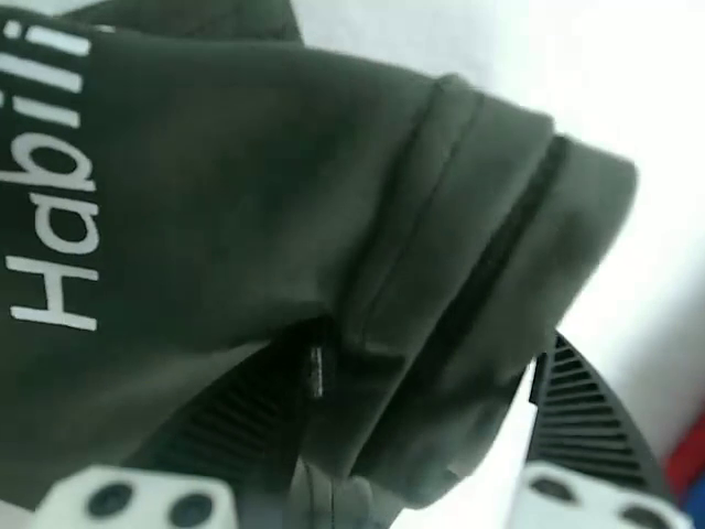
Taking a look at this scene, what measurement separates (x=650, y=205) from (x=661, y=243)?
0.011 m

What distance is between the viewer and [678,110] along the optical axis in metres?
0.106

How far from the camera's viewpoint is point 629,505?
7.1cm

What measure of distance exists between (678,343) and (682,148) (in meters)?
0.054

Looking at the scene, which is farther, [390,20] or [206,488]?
[390,20]

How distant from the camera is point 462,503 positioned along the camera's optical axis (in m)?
0.166

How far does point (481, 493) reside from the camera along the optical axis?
0.163 m

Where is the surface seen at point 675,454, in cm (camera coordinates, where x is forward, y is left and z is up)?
(14.7, -9.3, -5.6)

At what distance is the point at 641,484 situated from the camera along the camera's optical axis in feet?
0.250

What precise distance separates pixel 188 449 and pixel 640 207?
10.9cm

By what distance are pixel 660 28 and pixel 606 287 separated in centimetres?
5.9

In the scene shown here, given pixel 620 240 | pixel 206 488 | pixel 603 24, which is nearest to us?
pixel 206 488

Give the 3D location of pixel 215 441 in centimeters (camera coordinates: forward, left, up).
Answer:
(8.7, 2.6, -3.1)

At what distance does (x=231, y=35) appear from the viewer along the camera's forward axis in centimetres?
10.0

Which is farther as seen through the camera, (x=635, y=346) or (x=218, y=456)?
(x=635, y=346)

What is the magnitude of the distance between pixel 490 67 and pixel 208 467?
94mm

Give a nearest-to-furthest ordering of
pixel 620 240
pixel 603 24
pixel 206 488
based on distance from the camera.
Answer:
pixel 206 488, pixel 603 24, pixel 620 240

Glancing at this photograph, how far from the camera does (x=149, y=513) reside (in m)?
0.067

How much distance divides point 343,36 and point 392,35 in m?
0.010

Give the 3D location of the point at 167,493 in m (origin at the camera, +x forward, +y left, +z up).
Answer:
(0.071, 0.028, -0.032)

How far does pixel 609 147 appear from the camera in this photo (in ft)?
0.363

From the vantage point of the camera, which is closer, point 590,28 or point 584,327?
point 590,28

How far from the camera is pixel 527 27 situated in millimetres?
101
